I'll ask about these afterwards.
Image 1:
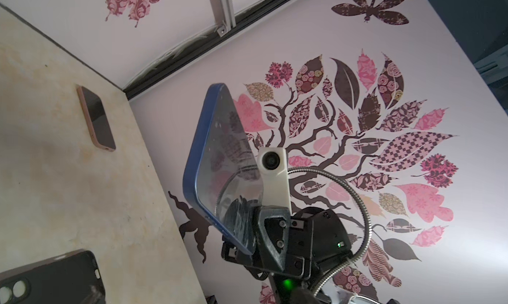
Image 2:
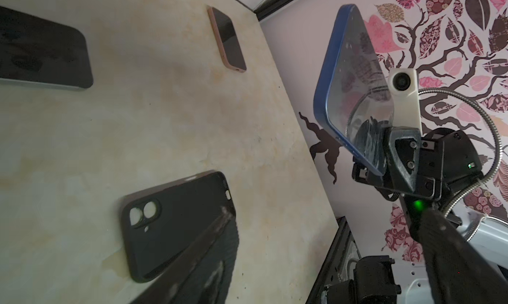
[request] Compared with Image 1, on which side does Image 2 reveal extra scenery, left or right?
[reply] left
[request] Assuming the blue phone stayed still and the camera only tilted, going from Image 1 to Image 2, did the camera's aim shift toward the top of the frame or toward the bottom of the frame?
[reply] toward the bottom of the frame
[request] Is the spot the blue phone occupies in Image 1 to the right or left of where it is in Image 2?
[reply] left
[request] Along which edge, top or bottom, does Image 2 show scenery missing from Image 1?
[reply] bottom
